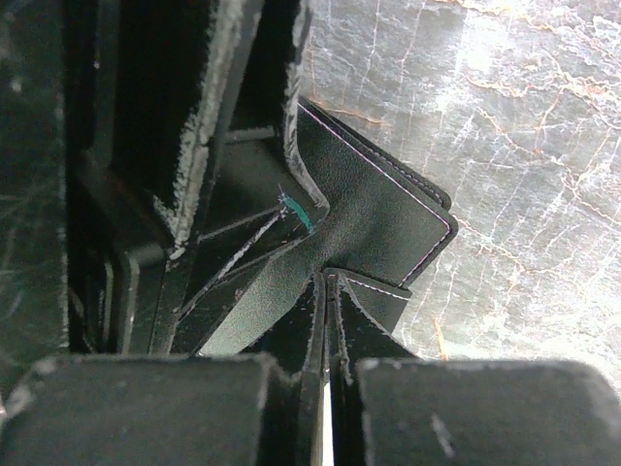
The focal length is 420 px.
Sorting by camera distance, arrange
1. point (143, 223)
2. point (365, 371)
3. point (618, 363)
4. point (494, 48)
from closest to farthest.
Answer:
point (365, 371) < point (143, 223) < point (494, 48) < point (618, 363)

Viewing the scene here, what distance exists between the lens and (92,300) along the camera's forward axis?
0.075m

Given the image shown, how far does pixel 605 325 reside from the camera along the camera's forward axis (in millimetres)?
171

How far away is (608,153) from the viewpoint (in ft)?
0.516

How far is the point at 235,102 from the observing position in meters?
0.049

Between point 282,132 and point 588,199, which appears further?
point 588,199

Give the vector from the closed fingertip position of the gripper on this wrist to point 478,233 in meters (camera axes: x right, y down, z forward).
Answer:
(0.062, -0.017, 0.018)

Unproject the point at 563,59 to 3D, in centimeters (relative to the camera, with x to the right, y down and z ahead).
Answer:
(9.5, -6.5, 15.2)

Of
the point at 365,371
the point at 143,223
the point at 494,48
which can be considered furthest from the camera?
the point at 494,48

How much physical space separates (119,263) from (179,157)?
0.019 meters

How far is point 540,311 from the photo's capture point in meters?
0.172

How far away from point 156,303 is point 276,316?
103 millimetres

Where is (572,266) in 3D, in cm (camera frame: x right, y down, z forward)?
(10.9, 1.4, 16.7)

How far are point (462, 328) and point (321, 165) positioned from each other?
0.092 m

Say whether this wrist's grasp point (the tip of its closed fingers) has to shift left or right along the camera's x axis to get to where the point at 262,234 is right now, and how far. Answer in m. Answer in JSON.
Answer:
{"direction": "left", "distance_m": 0.019}

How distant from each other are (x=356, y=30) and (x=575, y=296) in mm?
140

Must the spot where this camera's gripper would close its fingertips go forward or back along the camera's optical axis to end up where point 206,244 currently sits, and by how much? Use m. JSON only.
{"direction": "back", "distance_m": 0.055}

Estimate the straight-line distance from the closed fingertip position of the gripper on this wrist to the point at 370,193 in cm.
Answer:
3.5

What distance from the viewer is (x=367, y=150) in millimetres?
150

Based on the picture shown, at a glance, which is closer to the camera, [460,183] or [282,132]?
[282,132]

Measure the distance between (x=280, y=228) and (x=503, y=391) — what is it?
0.092 metres

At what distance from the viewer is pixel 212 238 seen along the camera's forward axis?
0.313 ft

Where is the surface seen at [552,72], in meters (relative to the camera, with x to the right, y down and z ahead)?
(0.091, -0.061, 0.153)

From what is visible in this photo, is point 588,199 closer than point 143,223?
No

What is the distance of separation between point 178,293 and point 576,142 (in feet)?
0.522

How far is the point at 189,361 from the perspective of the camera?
0.114 ft

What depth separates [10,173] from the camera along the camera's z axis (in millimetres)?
42
